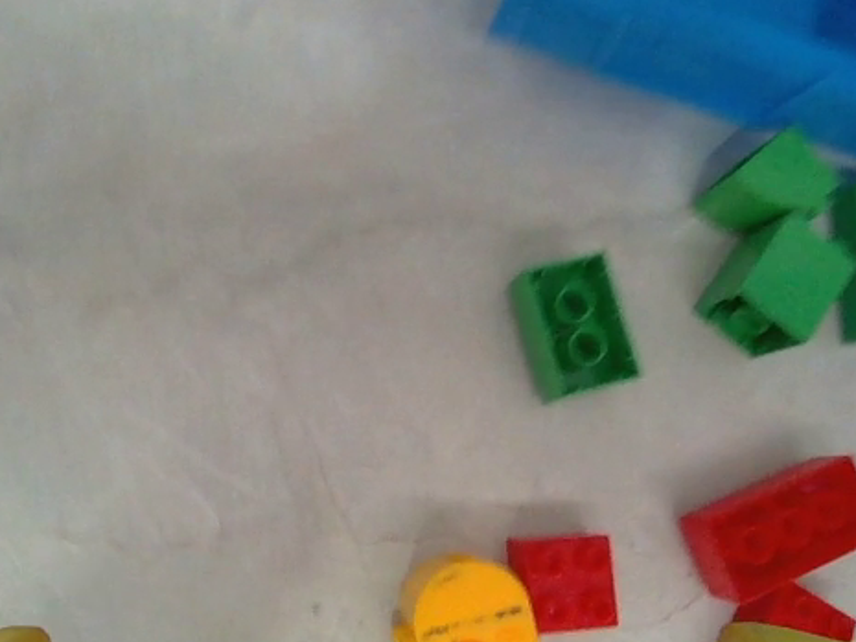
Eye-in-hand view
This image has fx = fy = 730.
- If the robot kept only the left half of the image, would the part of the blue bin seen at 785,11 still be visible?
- No
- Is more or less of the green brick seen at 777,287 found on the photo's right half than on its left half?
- More
